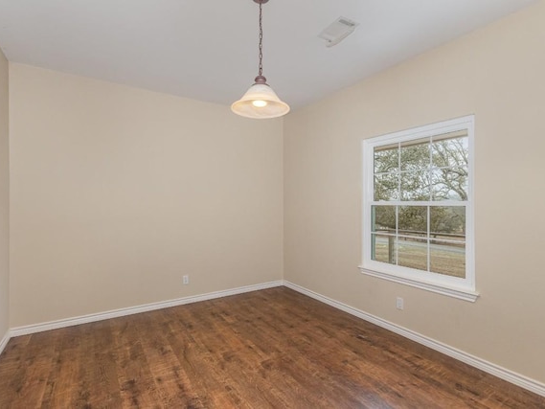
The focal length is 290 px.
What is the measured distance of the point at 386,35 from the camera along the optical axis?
2.54 metres

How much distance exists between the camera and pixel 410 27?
241cm

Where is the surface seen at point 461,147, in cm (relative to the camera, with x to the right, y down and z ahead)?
(169, -51, 265)

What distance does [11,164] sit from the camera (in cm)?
297

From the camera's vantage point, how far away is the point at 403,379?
2.27 m

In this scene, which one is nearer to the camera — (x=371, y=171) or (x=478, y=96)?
(x=478, y=96)

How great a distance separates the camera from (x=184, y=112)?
3970 millimetres

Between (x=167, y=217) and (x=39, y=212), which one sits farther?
(x=167, y=217)

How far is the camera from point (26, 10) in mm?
2199

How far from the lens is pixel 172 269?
3907 mm

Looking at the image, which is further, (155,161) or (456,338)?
(155,161)

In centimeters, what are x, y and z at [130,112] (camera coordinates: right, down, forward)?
(-174, -113, 360)

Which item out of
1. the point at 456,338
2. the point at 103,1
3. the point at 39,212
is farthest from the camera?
the point at 39,212

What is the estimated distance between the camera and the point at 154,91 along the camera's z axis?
3.74 meters

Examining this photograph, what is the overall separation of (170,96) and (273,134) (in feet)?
5.43

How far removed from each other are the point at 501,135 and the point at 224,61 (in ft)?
8.35

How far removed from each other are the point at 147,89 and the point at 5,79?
1.35 m

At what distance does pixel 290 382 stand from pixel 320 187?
2.50m

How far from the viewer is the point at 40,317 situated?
310 cm

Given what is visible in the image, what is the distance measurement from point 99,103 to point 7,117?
85 cm

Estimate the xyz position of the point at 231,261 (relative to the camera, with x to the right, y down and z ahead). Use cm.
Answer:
(-61, 84, 438)

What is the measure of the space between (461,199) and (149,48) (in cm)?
316

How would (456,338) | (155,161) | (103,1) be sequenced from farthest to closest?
(155,161)
(456,338)
(103,1)
